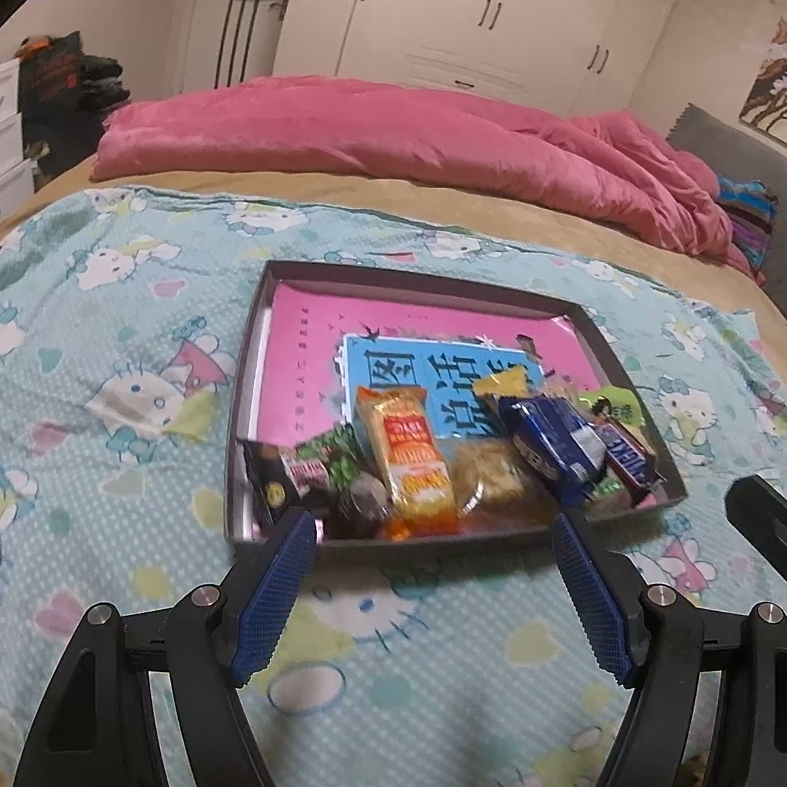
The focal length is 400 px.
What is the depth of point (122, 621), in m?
0.061
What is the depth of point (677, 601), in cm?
6.9
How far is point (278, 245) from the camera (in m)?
0.350
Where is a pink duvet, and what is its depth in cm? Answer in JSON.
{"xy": [527, 165], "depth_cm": 63.0}
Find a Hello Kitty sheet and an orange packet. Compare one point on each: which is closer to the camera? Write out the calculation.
Hello Kitty sheet: pixel (353, 686), depth: about 15.3 cm
Orange packet: pixel (415, 472), depth: about 21.1 cm
Depths: 15.3 < 21.1
Closer to the camera: Hello Kitty sheet
